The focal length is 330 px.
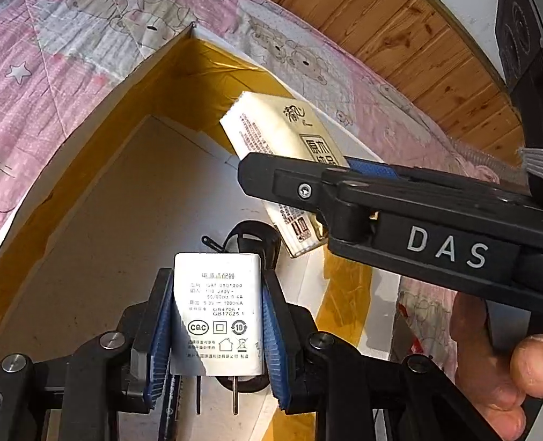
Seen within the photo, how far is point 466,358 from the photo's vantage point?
0.359 feet

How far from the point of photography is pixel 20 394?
0.05 m

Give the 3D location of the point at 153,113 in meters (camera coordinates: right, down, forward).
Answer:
(-0.111, -0.101, 0.286)

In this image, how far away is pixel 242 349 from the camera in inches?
4.02

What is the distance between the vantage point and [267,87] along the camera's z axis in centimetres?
24.1

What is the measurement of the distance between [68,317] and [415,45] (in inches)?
27.30

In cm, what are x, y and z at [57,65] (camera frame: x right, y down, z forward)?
(-21.5, -15.8, 25.7)

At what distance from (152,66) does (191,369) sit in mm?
186

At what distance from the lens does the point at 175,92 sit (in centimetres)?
26.6

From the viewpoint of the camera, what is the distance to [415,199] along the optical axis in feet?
0.24

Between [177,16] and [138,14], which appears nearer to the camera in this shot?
[138,14]

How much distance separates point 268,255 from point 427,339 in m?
0.32

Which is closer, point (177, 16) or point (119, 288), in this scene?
point (119, 288)

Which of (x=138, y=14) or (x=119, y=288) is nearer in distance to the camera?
(x=119, y=288)

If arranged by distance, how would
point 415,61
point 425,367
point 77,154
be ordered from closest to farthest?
1. point 425,367
2. point 77,154
3. point 415,61

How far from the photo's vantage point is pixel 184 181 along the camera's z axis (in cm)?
29.4

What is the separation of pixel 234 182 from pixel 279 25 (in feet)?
1.14

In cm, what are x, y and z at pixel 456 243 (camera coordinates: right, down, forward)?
(4.4, 0.6, 7.0)

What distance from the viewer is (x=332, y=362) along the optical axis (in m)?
0.08

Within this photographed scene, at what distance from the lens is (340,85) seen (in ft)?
1.77

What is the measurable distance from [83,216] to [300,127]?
0.18 m

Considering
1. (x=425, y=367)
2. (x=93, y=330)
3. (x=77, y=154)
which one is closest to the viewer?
(x=425, y=367)

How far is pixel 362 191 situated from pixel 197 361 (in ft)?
0.24
